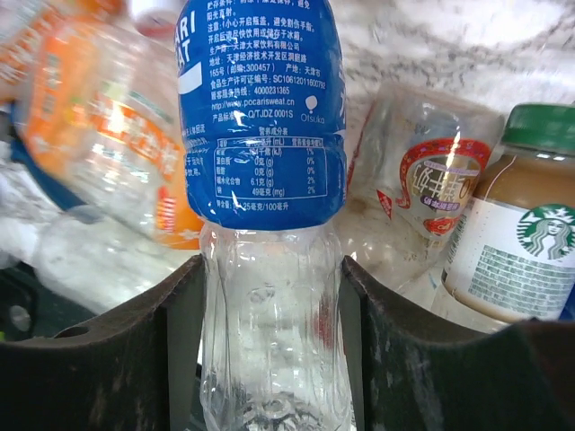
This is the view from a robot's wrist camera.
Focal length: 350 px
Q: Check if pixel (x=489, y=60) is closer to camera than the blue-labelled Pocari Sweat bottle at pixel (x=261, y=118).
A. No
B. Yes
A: A
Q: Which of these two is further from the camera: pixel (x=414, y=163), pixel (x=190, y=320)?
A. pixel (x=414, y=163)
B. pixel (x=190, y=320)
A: A
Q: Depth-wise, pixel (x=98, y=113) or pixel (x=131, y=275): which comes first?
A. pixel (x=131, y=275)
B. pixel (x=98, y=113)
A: B
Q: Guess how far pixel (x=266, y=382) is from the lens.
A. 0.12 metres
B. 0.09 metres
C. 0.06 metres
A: A
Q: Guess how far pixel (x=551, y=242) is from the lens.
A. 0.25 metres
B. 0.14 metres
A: B
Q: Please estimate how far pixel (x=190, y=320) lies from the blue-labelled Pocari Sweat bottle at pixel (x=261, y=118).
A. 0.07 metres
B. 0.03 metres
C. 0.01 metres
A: A
